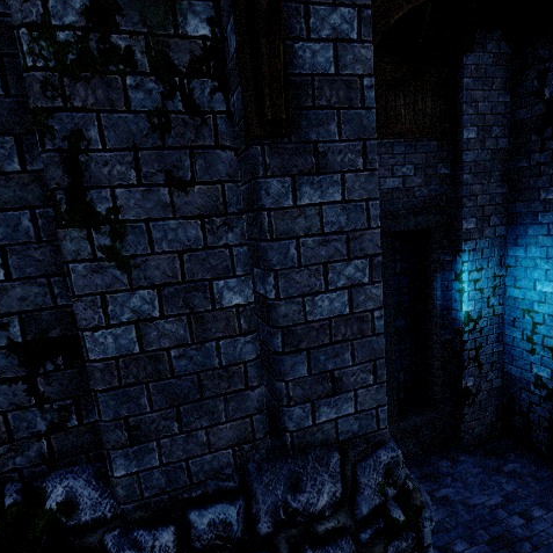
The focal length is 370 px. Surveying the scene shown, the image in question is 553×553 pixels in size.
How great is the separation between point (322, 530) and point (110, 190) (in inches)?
96.6

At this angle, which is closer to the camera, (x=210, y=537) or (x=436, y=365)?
(x=210, y=537)

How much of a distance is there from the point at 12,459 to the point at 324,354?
2043 millimetres

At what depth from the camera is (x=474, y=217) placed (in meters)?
6.48

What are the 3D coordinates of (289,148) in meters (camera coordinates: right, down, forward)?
(0.08, -0.75, 2.25)

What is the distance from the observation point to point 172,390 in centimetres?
220

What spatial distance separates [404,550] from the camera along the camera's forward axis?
8.39 feet

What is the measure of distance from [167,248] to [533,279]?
675 centimetres

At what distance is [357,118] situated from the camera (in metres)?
2.37

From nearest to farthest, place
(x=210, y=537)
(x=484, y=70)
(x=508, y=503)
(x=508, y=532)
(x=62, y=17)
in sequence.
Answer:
(x=62, y=17) < (x=210, y=537) < (x=508, y=532) < (x=508, y=503) < (x=484, y=70)

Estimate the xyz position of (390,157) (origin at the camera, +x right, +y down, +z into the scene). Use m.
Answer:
(1.86, -1.94, 6.16)

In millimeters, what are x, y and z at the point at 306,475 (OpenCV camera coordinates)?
(204, 1352, 2433)

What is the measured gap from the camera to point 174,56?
201 centimetres

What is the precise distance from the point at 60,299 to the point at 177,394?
90cm

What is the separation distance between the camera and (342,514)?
244 cm

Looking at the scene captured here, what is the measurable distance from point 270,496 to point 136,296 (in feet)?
5.03

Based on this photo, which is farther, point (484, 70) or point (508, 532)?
point (484, 70)

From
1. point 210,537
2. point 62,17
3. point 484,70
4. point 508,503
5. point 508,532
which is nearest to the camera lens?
point 62,17

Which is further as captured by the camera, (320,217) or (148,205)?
(320,217)

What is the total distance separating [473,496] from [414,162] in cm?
567

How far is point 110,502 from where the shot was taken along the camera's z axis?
221cm

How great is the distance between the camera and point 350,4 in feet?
7.45

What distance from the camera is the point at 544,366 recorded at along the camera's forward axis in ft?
21.1
